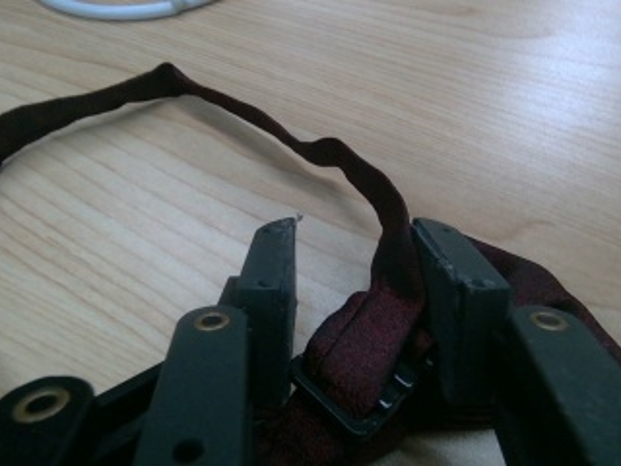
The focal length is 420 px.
What's the depth to the spot at (294, 115)? About 15.3 centimetres
What's the depth to the spot at (216, 338)? About 6.4 centimetres
What's the depth to the spot at (579, 41)? About 16.7 centimetres
What's the depth to the black clasp at (358, 424)? About 7.6 centimetres
What's the depth to the strap at (35, 121)? About 15.3 centimetres
What's the depth to the spot at (152, 195)? About 13.9 centimetres
How far into the scene is the spot at (138, 309), counting from the camera? About 11.9 centimetres
